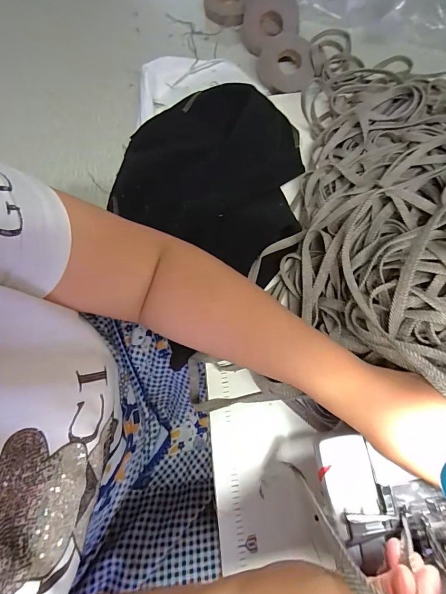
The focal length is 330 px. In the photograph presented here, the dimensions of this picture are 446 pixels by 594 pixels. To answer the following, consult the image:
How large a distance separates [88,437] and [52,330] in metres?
0.095

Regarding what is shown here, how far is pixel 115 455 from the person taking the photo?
1.393 feet

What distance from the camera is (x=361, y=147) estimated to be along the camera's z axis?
1.282 ft

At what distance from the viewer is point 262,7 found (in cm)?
48.2

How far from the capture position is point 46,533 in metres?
0.261

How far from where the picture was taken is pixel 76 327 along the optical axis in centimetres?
28.2

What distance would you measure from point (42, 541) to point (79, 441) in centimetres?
5.7

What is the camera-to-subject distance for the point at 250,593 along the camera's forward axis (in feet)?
0.758

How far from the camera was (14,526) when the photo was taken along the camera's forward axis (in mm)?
240

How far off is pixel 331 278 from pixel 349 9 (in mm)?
510

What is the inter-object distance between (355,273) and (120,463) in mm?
354

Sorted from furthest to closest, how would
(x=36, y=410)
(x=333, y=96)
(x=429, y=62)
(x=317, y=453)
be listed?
1. (x=429, y=62)
2. (x=333, y=96)
3. (x=317, y=453)
4. (x=36, y=410)

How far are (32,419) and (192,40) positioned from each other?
0.586 m

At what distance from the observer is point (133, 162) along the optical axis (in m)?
0.446

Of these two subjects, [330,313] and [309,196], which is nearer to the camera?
[330,313]

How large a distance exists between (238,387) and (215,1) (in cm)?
63.7

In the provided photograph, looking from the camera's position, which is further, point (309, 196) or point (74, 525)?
point (309, 196)

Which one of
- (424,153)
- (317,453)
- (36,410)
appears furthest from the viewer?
(424,153)

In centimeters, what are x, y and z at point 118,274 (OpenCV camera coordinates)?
(-9.2, -2.5, 30.2)

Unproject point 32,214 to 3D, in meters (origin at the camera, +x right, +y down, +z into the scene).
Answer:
(-0.123, -0.057, 0.218)

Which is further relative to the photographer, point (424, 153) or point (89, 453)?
point (424, 153)

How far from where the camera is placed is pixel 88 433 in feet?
0.950

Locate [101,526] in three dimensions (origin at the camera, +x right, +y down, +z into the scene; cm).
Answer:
(-14.2, 26.7, 45.8)
